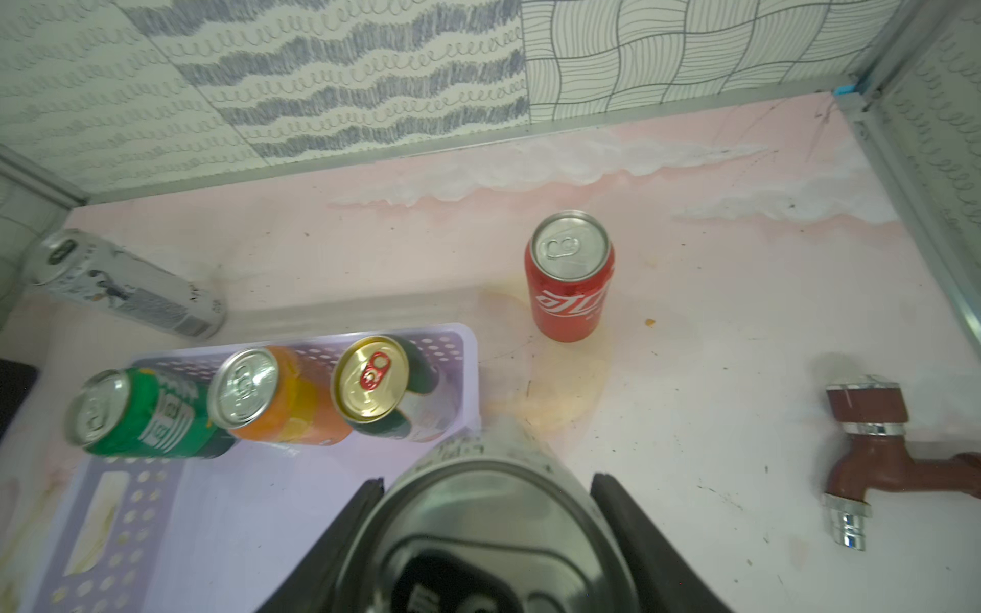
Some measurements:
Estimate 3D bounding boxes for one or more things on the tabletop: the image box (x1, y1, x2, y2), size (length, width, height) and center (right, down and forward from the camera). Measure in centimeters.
- red soda can: [525, 210, 615, 342]; [6.3, 5.7, 11.4]; [6.4, -1.1, 28.9] cm

